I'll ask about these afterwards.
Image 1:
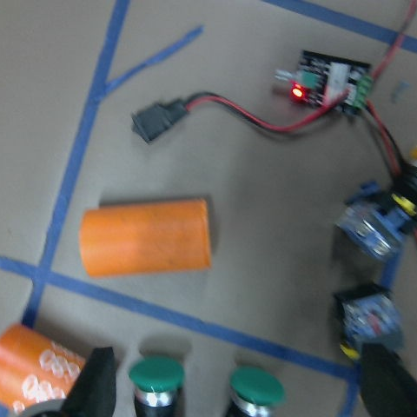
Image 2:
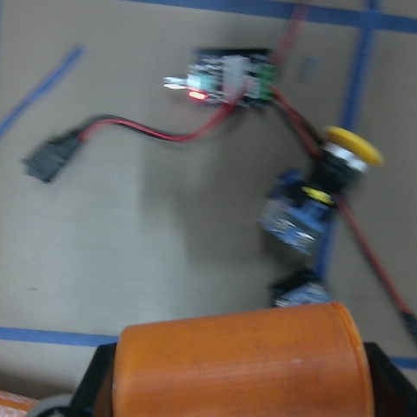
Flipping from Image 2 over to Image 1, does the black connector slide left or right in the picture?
right
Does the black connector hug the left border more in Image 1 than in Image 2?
no
